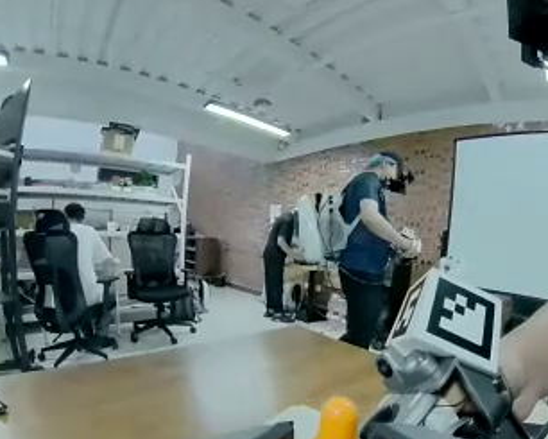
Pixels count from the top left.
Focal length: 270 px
What's the depth of the surface at column 283, row 398 in this frame? No need to be exact.
1 ft

how far is it the surface at column 154, row 282 to the surface at column 282, row 74
No need to be exact.
9 ft

the depth at the surface at column 154, row 282? No need to be exact.
9 ft

How much is the distance from the surface at column 283, row 398 to the surface at column 421, row 176? No need to be exact.
10 ft

